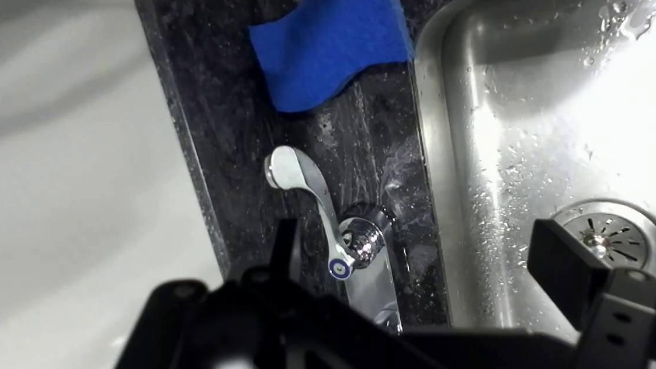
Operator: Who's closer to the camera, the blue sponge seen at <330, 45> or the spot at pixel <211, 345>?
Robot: the spot at pixel <211, 345>
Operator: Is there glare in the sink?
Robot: Yes, bright glare
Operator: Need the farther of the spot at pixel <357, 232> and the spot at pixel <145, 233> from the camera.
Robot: the spot at pixel <357, 232>
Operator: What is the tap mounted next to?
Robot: A metal sink
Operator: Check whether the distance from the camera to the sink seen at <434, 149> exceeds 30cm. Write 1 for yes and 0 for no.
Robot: 1
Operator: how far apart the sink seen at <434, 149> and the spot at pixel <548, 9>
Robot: 15.9cm
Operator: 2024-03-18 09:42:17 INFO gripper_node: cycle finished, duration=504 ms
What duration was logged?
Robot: The logged duration was 504 ms.
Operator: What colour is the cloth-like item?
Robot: Blue
